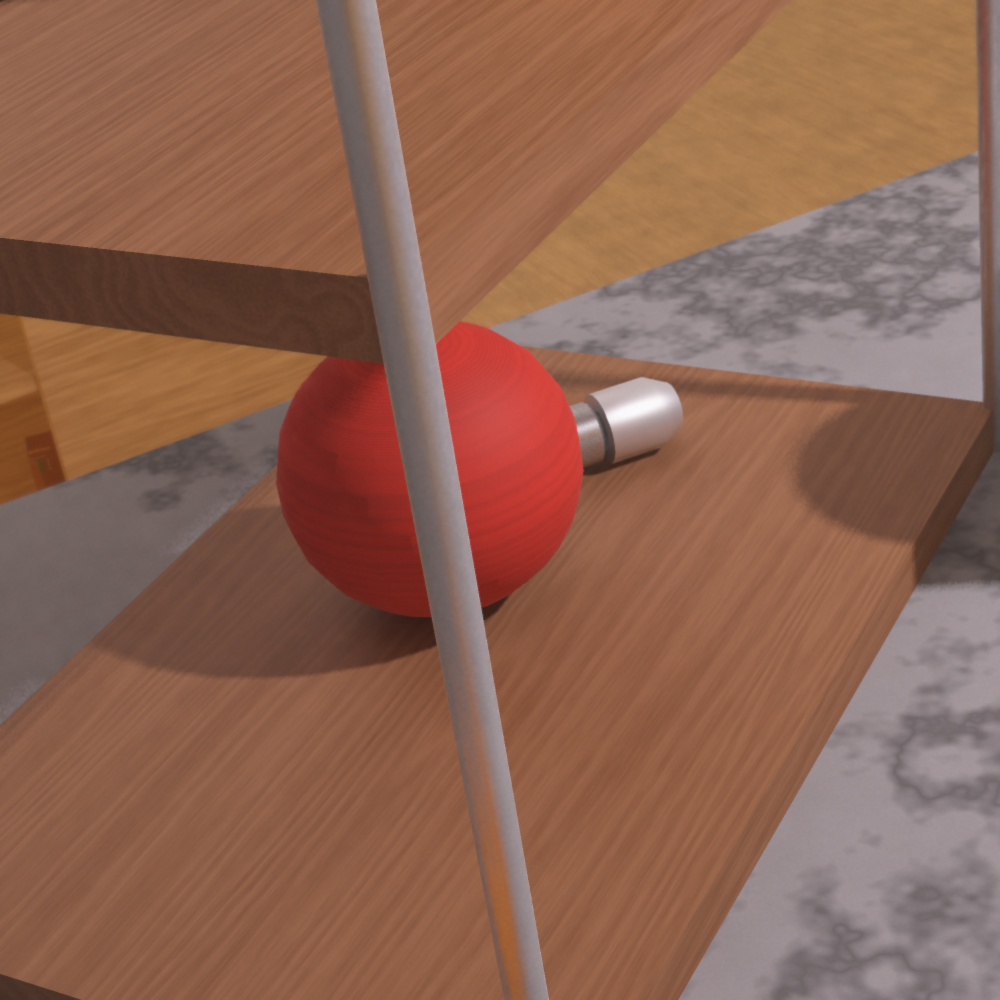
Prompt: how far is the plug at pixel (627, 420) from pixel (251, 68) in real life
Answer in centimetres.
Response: 23.7 cm

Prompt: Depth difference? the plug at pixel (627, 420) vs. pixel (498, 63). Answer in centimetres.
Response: 22.9 cm

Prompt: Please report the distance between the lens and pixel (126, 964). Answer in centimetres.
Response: 46.8 cm

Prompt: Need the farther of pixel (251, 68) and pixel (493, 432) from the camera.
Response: pixel (493, 432)

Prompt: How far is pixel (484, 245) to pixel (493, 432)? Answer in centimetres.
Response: 19.5 cm

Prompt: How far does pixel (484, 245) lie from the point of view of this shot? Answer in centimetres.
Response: 33.0 cm

